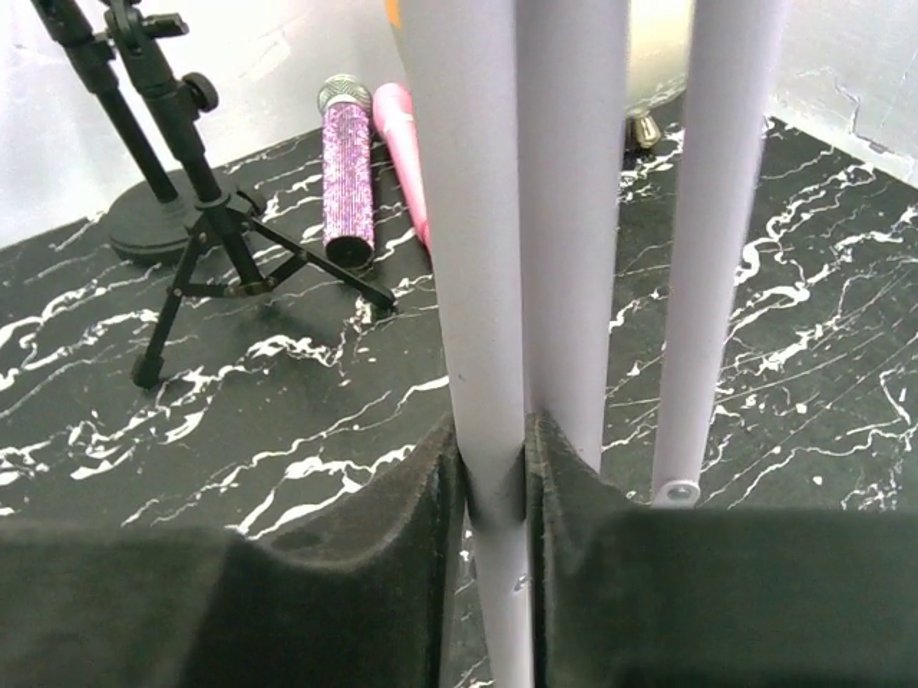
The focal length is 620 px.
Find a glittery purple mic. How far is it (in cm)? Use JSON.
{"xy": [342, 93], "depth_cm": 56.6}
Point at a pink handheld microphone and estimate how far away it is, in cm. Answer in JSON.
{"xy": [393, 101], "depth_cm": 55.8}
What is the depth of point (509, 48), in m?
0.082
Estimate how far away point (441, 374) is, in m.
0.403
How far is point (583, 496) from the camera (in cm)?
9.0
